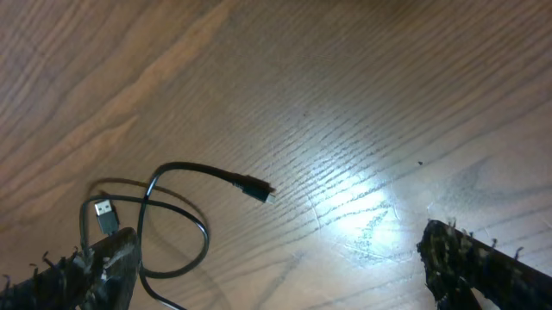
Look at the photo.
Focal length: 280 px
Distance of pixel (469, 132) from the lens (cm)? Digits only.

18.7

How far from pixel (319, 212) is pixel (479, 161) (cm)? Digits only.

12.0

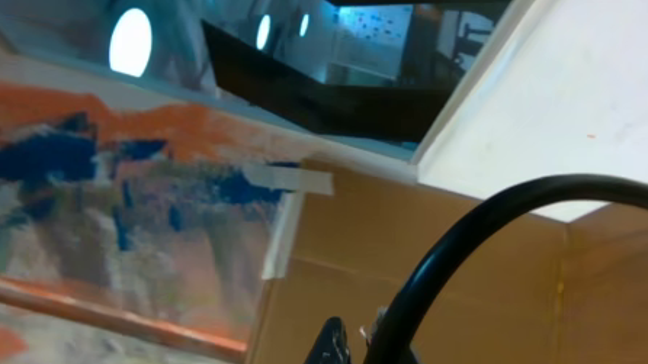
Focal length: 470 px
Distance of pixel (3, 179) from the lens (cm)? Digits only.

93.3

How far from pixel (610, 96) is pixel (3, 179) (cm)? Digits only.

105.9

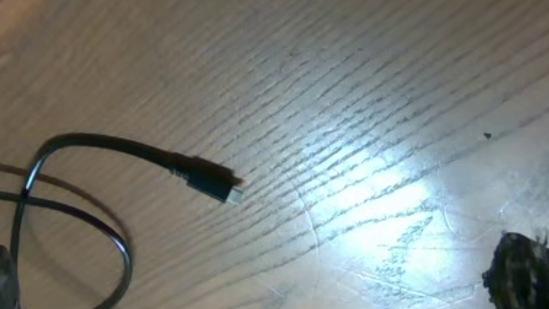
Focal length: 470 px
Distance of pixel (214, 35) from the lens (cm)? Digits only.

19.9

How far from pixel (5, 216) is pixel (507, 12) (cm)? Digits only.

26.7

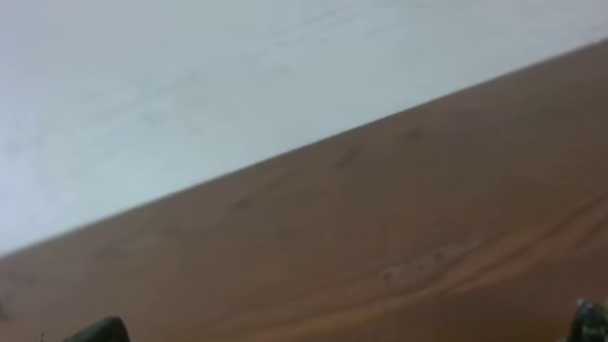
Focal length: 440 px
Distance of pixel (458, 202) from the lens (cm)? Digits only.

39.0

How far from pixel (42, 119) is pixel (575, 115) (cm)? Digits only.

65.5

